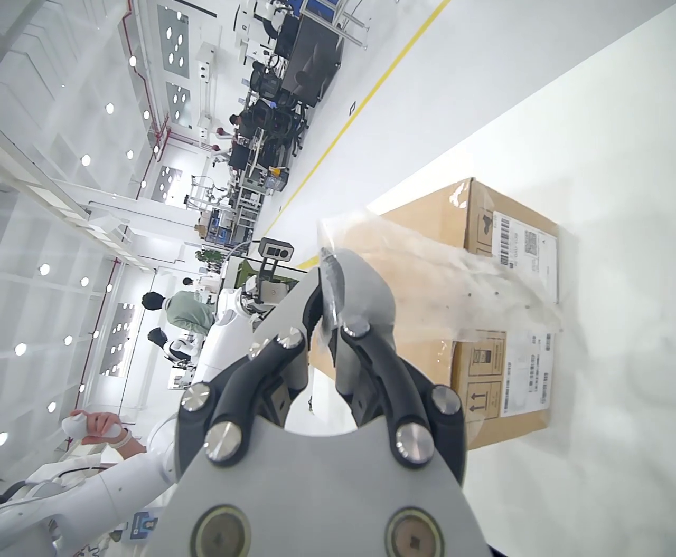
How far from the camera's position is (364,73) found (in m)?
2.454

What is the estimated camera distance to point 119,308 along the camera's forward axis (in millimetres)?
5579

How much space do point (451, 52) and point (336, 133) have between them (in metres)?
1.583

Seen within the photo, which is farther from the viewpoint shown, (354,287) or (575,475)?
(575,475)

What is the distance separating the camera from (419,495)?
0.163ft

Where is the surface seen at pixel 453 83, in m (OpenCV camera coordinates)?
(0.711, -1.070, 1.364)

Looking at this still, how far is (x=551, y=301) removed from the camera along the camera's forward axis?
0.259 meters

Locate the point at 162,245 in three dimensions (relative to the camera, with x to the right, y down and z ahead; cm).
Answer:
(-380.3, -57.4, 572.8)

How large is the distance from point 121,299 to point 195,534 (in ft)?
24.003

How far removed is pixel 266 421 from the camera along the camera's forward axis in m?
0.063

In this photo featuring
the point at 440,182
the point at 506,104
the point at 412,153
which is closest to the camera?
the point at 440,182

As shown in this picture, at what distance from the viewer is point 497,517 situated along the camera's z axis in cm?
28.2

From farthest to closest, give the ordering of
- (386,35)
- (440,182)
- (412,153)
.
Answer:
(386,35)
(412,153)
(440,182)

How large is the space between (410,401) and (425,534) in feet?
0.085

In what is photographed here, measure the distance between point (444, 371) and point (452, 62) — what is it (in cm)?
187.5

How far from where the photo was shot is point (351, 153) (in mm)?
2378

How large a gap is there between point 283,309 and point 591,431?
1.113 ft

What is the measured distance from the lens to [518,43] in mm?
1022

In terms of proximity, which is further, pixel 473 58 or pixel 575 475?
pixel 473 58

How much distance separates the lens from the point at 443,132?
4.560 ft

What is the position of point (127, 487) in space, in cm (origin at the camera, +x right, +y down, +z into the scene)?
(-32.7, 35.4, 37.8)

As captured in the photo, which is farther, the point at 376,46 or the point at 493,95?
the point at 376,46
